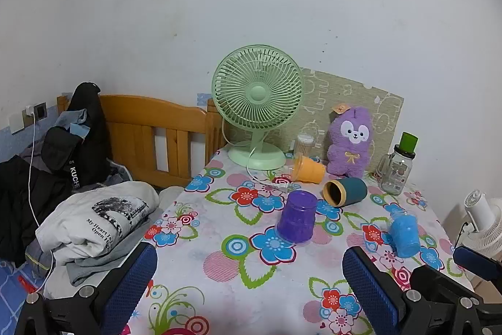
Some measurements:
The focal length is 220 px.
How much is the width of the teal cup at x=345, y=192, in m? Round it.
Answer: 0.06 metres or so.
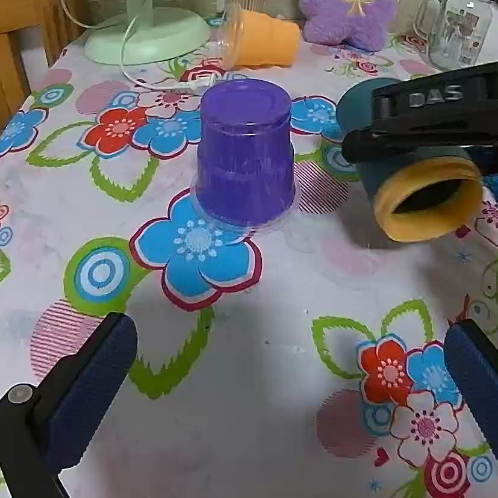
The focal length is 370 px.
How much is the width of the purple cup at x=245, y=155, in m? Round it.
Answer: 0.06 metres or so.
